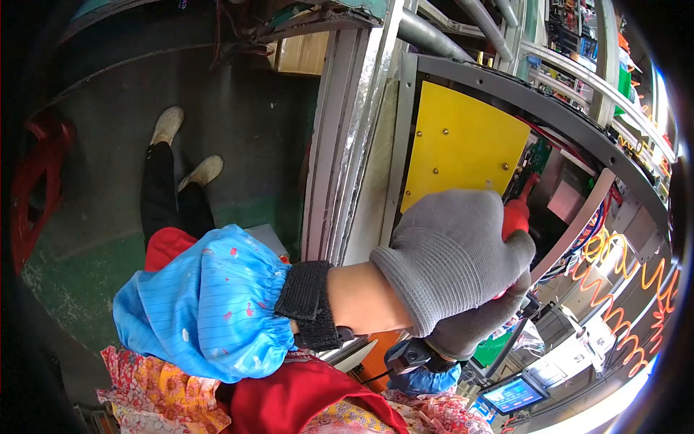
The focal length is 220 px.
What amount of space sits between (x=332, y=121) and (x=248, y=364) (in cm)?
26.1

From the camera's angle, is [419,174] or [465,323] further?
[419,174]

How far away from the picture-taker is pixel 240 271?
118 mm

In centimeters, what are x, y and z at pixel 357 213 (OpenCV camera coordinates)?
(1.4, 0.1, 34.3)

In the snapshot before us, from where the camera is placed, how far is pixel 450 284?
11.0 centimetres

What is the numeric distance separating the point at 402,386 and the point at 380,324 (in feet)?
0.765

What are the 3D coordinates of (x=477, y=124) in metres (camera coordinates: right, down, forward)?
(0.132, -0.091, 0.189)

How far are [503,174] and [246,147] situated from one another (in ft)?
3.202

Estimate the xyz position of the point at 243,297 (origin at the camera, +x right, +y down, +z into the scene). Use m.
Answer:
(-0.057, 0.046, 0.104)

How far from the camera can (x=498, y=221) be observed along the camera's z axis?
118 mm

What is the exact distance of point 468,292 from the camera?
0.358 ft

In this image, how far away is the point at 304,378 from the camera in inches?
6.09

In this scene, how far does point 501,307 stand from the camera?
0.154 metres

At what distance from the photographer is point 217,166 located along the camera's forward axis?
798mm

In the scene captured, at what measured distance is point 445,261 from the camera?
0.115 metres

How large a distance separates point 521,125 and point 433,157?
12.6 centimetres

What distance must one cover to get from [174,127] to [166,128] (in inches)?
1.51

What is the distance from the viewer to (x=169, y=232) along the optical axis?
35.6cm

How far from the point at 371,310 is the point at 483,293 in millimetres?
68
